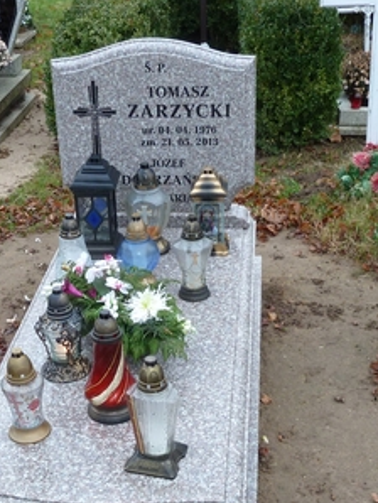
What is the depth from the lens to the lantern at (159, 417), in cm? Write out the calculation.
Opposite edges: (154, 355), (149, 476)
True size across the line of sight ≈ 31.2 cm
Size in the image = √((154 - 149)² + (476 - 355)²) = 121 px
Focal length ≈ 840 px
Depth = focal length × true size / size in the image = 840 × 31.2 / 121 = 216.6 cm
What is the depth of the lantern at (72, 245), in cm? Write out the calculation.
Opposite edges: (71, 213), (58, 278)
True size across the line of sight ≈ 24.7 cm
Size in the image = √((71 - 58)² + (278 - 213)²) = 66 px
Depth = focal length × true size / size in the image = 840 × 24.7 / 66 = 314.4 cm
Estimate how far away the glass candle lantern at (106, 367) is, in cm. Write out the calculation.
Opposite edges: (109, 313), (96, 422)
True size across the line of sight ≈ 30.6 cm
Size in the image = √((109 - 96)² + (422 - 313)²) = 110 px
Depth = focal length × true size / size in the image = 840 × 30.6 / 110 = 233.7 cm
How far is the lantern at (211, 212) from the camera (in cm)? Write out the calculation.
Opposite edges: (211, 168), (213, 254)
True size across the line of sight ≈ 32.2 cm
Size in the image = √((213 - 211)² + (254 - 168)²) = 86 px
Depth = focal length × true size / size in the image = 840 × 32.2 / 86 = 314.5 cm
